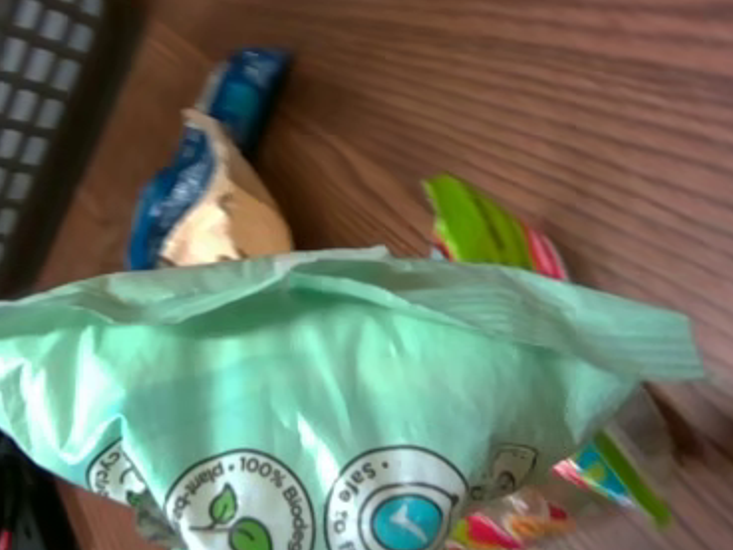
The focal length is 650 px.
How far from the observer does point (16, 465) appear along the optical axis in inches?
19.55

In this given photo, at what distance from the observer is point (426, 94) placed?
1.098ft

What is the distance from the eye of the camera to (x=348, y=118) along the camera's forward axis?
14.52 inches

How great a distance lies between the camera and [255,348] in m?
0.073

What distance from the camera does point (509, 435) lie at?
0.246 feet

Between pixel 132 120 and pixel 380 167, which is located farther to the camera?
pixel 132 120

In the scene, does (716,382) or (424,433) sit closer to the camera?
(424,433)

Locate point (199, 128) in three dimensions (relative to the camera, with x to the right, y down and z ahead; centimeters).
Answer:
(-10.4, -9.1, 39.7)

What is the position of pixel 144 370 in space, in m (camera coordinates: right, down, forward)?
(-0.025, 0.011, 0.070)

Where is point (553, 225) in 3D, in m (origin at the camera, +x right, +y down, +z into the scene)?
(0.077, -0.020, 0.275)

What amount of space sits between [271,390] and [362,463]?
0.042 feet

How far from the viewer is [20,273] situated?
0.594 meters

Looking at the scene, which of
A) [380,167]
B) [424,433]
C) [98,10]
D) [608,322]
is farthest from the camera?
[98,10]

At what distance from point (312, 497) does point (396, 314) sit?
0.024 metres

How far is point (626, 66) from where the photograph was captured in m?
0.269

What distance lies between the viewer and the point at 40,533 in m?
0.452

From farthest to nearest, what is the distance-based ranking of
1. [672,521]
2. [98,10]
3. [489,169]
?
[98,10]
[489,169]
[672,521]

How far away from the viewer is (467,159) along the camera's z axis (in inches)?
12.20

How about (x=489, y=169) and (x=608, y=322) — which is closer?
(x=608, y=322)

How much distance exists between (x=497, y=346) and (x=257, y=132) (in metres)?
0.357

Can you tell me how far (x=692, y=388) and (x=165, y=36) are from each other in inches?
18.83

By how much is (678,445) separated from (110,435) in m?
0.214
